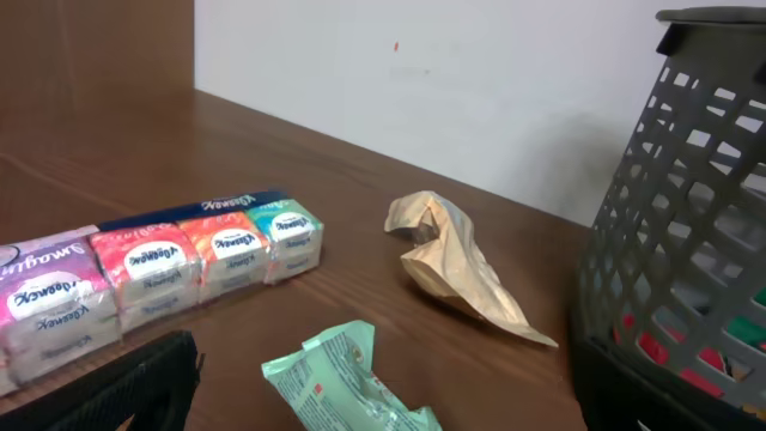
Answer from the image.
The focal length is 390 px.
**Taking the light green packet at (323, 378) as the reference point, is the beige packet at (448, 267) to the right or to the left in the picture?**
Right

**For reaching the beige packet at (448, 267), does the light green packet at (323, 378) go up or down in the picture?**
Up

**depth check: moving the beige packet at (448, 267) to the light green packet at (323, 378), does it go closer to the camera or farther from it?**
Closer

